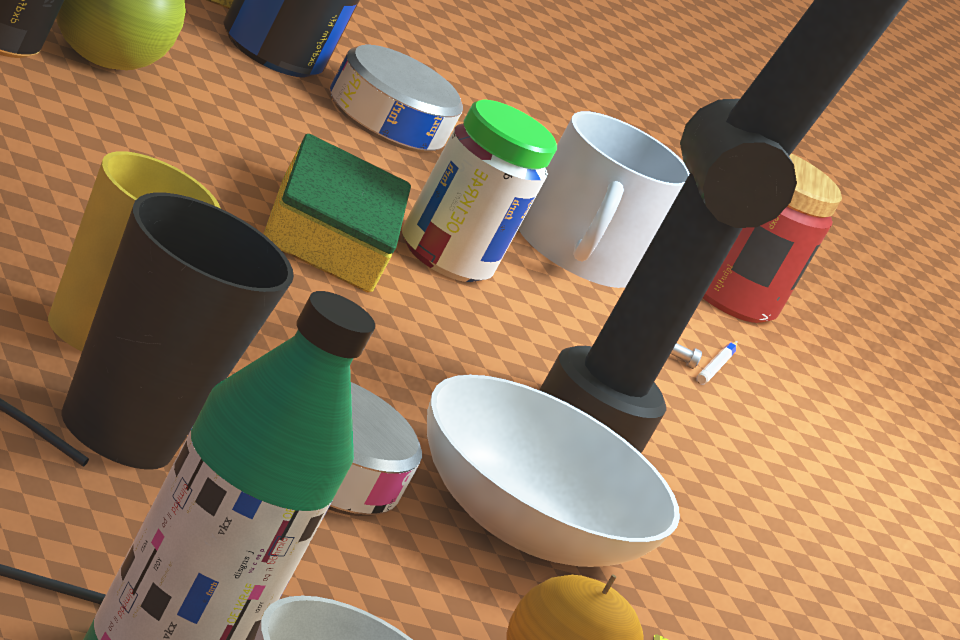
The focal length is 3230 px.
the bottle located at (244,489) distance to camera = 4ft.
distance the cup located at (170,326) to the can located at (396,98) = 2ft.
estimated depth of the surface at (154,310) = 5ft.
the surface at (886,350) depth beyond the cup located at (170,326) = 2ft.
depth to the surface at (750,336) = 7ft.
